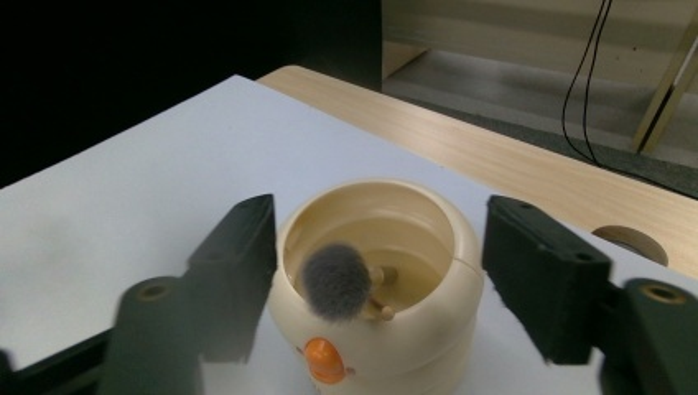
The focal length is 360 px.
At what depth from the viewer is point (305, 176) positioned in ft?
1.17

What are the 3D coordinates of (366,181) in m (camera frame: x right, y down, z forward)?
(0.009, -0.008, 0.189)

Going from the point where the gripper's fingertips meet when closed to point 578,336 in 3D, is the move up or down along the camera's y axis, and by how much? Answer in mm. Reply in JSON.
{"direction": "down", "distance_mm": 20}

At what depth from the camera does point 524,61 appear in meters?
1.27

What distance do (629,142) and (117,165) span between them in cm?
149.3

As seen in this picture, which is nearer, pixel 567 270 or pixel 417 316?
pixel 567 270

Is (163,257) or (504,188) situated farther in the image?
(504,188)

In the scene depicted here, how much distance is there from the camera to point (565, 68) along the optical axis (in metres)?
1.19

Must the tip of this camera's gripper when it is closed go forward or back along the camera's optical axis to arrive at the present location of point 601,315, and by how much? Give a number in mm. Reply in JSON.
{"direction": "back", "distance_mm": 47}

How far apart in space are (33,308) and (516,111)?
1547mm

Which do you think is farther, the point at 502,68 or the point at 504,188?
the point at 502,68

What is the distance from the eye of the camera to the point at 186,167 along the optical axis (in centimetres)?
40.2

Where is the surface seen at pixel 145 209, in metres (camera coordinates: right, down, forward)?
(-0.205, 0.014, 0.359)

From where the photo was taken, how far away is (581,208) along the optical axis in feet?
0.99

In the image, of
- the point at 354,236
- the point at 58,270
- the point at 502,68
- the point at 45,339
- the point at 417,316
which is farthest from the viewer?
the point at 502,68

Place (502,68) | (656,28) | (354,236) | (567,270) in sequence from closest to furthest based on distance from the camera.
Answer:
1. (567,270)
2. (354,236)
3. (656,28)
4. (502,68)

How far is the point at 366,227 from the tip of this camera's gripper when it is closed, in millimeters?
98

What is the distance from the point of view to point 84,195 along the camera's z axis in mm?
395

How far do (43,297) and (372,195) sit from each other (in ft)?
0.98

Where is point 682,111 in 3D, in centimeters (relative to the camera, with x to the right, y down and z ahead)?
(102.0, -26.1, 108.6)

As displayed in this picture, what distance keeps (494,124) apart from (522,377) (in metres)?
1.36

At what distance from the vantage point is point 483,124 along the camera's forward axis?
1417mm

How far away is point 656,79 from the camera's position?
1.06 m

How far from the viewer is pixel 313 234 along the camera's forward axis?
19.2 cm

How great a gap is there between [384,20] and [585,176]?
1.44m

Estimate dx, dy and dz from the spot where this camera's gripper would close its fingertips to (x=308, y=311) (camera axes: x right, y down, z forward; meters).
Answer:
(-0.024, 0.039, 0.027)
